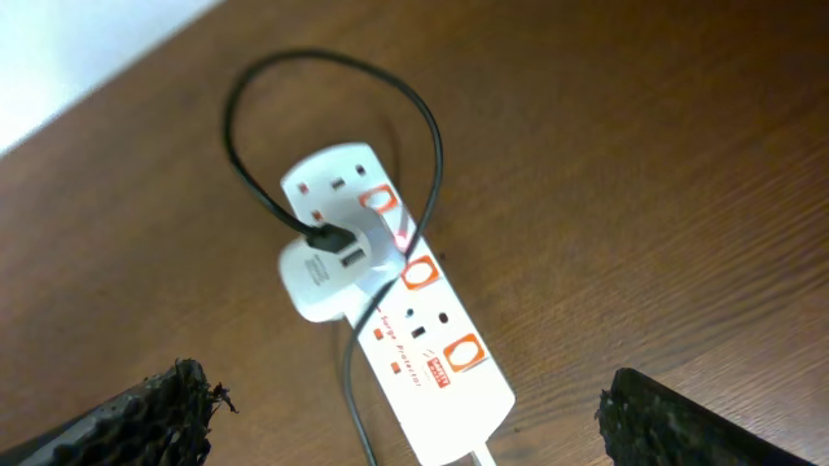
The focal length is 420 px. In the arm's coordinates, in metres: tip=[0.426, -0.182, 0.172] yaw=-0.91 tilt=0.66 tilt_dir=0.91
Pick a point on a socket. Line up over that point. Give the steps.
Socket: pixel (415, 329)
Where the gripper would land: (462, 345)
Gap right in the image ≈ -0.027 m
Gap up in the image ≈ 0.009 m
Image right, in the arm's axes = (cos(yaw), sin(yaw)) = (cos(-0.91), sin(-0.91)) = (0.614, -0.790)
Image up, in the arm's axes = (-sin(yaw), cos(yaw)) = (0.790, 0.614)
Move = gap right × image right + gap up × image up = -0.027 × (0.614, -0.790) + 0.009 × (0.790, 0.614) = (-0.009, 0.027) m
Target = tip + move = (0.426, -0.182) + (-0.009, 0.027) = (0.417, -0.155) m
Distance to move = √((-0.009)² + 0.027²) = 0.028 m
Lined up before the move (within 0.02 m)? 0.028 ≥ 0.02, so no
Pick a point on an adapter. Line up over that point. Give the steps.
Adapter: pixel (324, 275)
Where the gripper would land: (462, 345)
Gap right in the image ≈ -0.073 m
Gap up in the image ≈ 0.039 m
Image right, in the arm's axes = (cos(yaw), sin(yaw)) = (cos(-0.91), sin(-0.91)) = (0.614, -0.790)
Image up, in the arm's axes = (-sin(yaw), cos(yaw)) = (0.790, 0.614)
Move = gap right × image right + gap up × image up = -0.073 × (0.614, -0.790) + 0.039 × (0.790, 0.614) = (-0.014, 0.082) m
Target = tip + move = (0.426, -0.182) + (-0.014, 0.082) = (0.412, -0.100) m
Distance to move = √((-0.014)² + 0.082²) = 0.083 m
Lined up before the move (within 0.02 m)? 0.083 ≥ 0.02, so no
